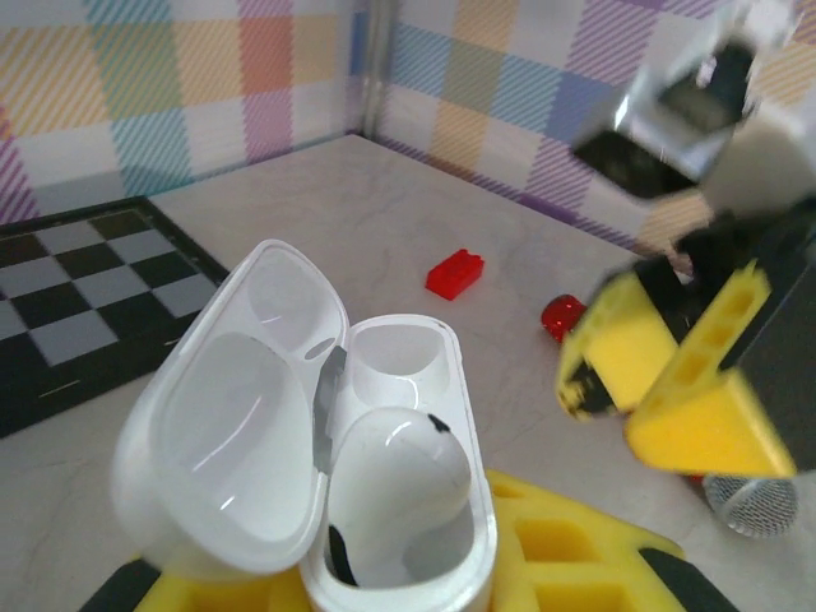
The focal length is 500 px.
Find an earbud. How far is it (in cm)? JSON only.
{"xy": [400, 474], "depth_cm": 5.6}
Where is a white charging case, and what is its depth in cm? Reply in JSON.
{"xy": [233, 432], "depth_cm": 5.4}
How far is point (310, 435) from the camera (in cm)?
6.4
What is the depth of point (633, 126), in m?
0.167
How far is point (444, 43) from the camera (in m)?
0.737
